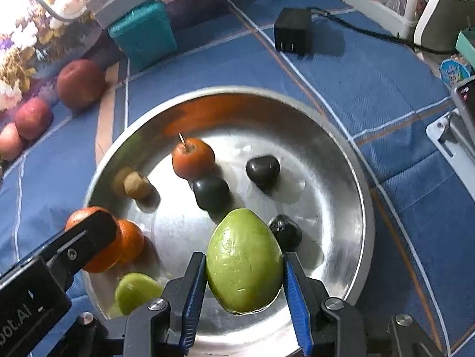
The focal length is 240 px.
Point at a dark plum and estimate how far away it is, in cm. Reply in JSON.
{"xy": [285, 232], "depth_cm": 15.6}
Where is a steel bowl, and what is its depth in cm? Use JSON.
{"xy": [357, 202], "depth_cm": 14.8}
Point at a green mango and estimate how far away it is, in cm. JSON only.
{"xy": [243, 261], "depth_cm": 9.7}
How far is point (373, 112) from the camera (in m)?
0.201
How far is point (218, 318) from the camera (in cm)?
16.4
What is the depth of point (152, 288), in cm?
15.3
